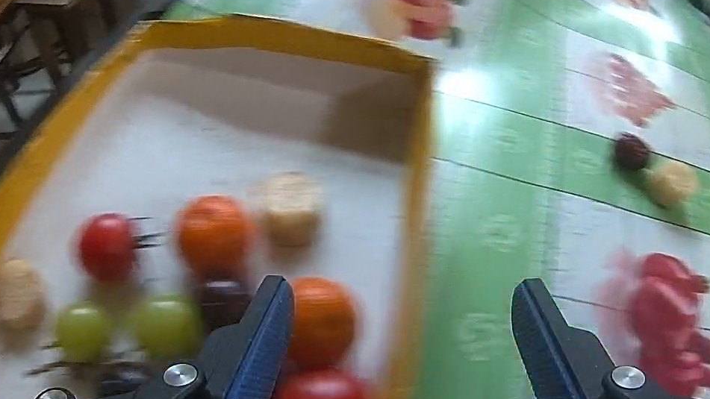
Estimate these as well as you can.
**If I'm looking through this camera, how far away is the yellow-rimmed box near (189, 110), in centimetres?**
24.3 cm

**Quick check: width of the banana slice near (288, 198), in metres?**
0.029 m

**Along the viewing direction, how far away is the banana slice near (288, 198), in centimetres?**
20.2 cm

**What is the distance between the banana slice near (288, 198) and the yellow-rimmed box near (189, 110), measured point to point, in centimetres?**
9.5 cm

